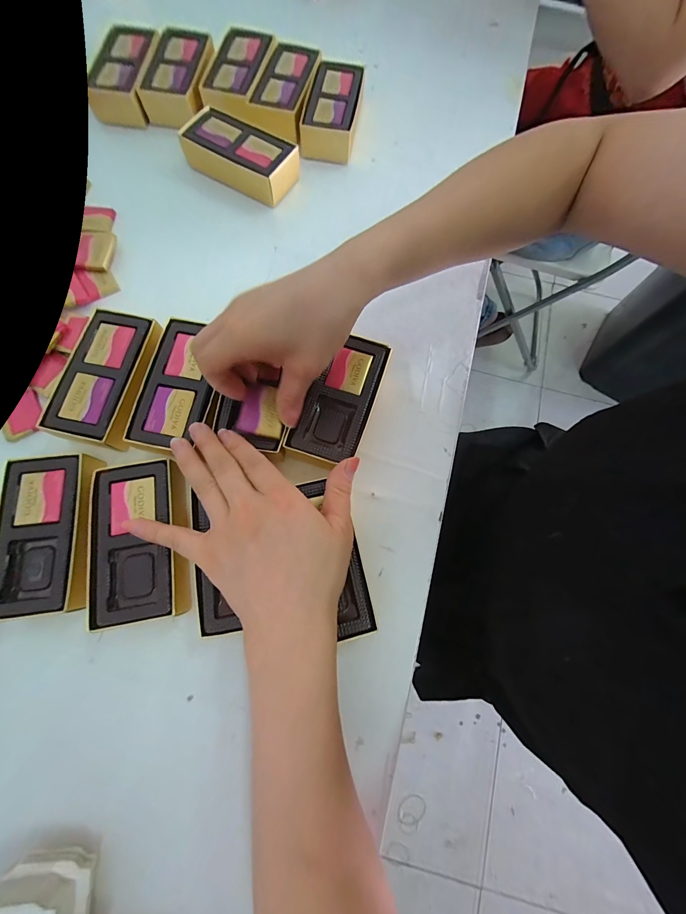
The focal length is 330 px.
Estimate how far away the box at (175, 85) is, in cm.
38.5
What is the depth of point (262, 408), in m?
0.25
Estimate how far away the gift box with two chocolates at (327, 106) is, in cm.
38.6
